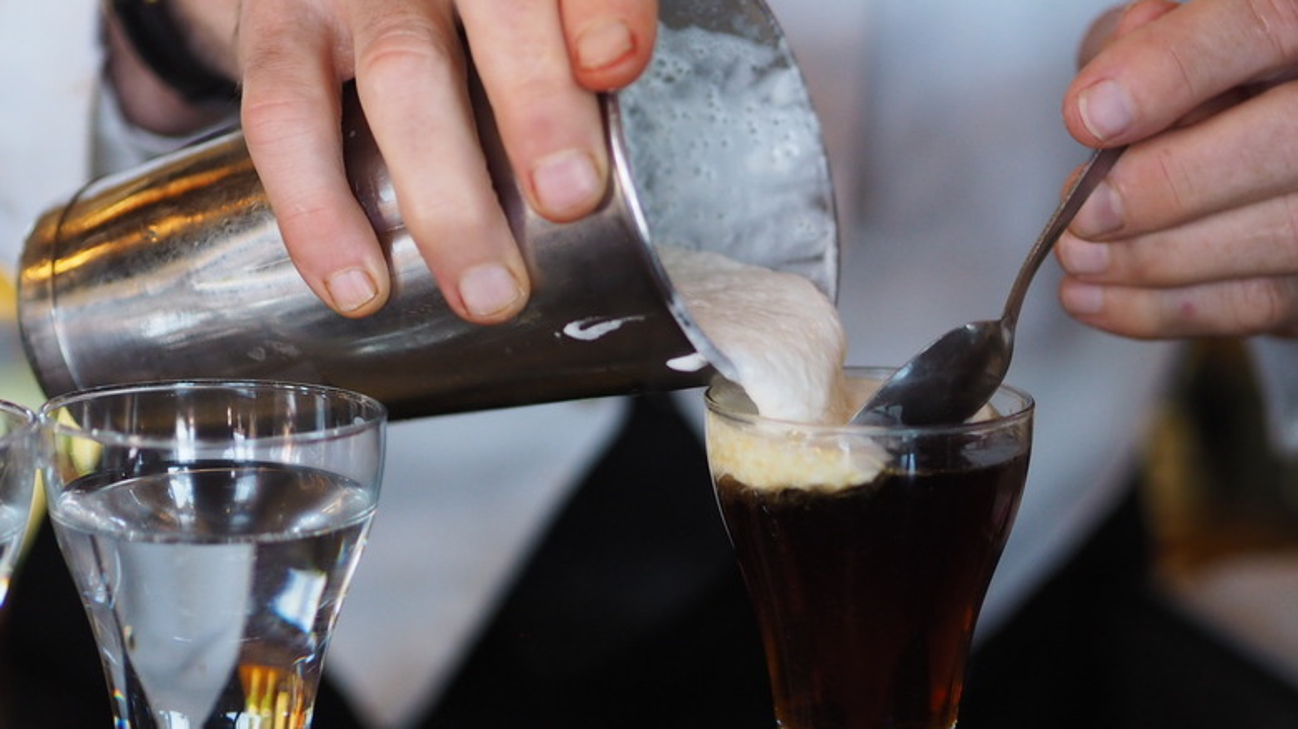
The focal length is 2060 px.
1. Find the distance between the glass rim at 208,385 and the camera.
40.0 cm
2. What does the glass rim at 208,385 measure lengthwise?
6.6 cm
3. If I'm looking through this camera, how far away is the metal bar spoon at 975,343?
45.0 cm
